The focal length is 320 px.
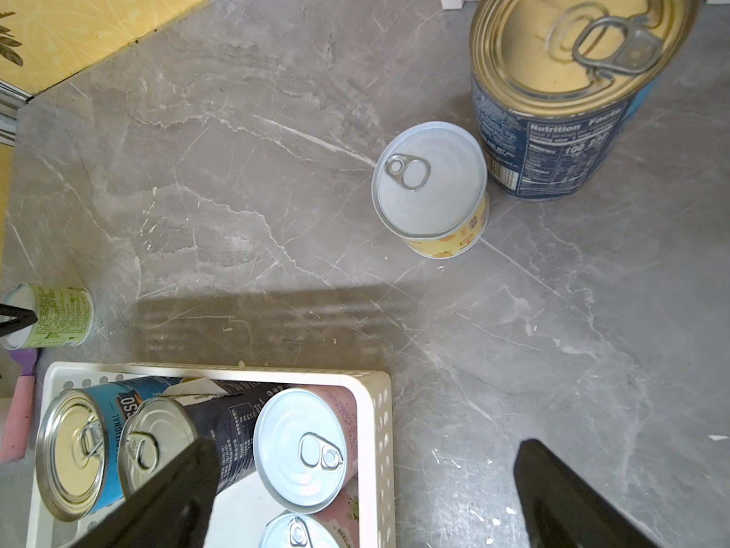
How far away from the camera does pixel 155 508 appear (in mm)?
71

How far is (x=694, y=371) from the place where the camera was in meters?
0.201

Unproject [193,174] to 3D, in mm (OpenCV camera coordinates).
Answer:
(-209, -113, 383)

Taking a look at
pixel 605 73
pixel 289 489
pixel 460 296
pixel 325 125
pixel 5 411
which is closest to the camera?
pixel 605 73

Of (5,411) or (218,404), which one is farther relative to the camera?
(5,411)

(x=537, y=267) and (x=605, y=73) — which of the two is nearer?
(x=605, y=73)

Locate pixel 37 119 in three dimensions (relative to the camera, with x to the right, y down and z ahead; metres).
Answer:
(-0.567, -0.248, 0.539)

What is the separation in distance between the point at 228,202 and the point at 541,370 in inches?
13.32

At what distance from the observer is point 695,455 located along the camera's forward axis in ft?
0.643

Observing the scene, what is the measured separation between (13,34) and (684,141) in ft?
2.700

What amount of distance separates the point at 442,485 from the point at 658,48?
0.878 ft

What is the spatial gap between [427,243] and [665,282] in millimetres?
155

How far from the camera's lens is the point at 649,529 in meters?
0.199

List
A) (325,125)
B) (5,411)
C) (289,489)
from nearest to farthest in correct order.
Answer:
(289,489) < (325,125) < (5,411)

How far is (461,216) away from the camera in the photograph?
0.203 meters

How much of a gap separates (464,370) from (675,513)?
13.9cm

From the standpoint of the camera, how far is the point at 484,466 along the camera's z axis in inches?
9.23

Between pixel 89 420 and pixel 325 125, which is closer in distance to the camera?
pixel 89 420

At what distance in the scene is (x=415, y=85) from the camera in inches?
11.54

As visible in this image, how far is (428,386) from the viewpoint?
25.5cm

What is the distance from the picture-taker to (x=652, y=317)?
21.2cm

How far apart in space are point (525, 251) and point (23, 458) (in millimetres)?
666

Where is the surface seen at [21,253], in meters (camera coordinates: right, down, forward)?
(-0.557, -0.030, 0.504)
